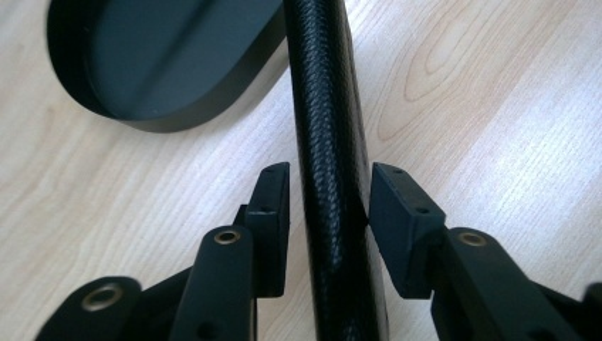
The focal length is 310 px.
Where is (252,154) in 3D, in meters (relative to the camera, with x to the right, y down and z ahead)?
(-0.033, -0.011, 0.207)

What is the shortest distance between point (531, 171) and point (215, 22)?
22.9cm

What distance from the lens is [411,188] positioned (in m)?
0.086

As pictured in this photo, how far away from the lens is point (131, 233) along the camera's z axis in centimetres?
21.5

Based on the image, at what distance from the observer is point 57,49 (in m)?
0.213

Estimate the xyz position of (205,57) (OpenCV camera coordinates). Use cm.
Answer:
(-6.9, -8.2, 22.2)

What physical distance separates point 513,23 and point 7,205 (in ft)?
1.239

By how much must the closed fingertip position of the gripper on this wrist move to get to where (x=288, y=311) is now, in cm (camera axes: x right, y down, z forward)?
(-1.7, 8.0, 7.7)

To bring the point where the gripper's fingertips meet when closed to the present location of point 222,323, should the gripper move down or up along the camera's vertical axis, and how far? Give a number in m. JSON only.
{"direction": "down", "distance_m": 0.017}

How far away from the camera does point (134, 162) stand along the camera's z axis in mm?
222

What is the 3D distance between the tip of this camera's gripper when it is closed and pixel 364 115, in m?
0.098

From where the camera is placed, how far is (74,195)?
22.7 cm

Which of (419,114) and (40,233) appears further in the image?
(40,233)

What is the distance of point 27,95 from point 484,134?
338mm

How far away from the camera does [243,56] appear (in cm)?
18.5

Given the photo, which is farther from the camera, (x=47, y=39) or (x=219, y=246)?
(x=47, y=39)

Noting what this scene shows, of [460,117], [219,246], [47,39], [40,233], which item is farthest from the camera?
[40,233]

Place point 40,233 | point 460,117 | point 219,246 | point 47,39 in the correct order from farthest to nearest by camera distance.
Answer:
point 40,233 > point 47,39 > point 460,117 > point 219,246

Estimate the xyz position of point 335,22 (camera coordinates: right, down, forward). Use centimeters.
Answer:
(1.3, -5.6, 11.6)

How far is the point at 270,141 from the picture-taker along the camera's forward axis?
0.206 meters

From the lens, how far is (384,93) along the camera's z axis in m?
0.196

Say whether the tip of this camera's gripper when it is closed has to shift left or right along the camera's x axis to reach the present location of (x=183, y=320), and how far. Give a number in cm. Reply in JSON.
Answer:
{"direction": "left", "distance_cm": 2.8}

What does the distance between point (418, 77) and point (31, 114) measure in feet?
0.959

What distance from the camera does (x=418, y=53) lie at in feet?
0.641

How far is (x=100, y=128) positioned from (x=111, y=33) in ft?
0.248

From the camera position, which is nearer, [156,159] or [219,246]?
[219,246]

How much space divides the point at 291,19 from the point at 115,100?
0.576 feet
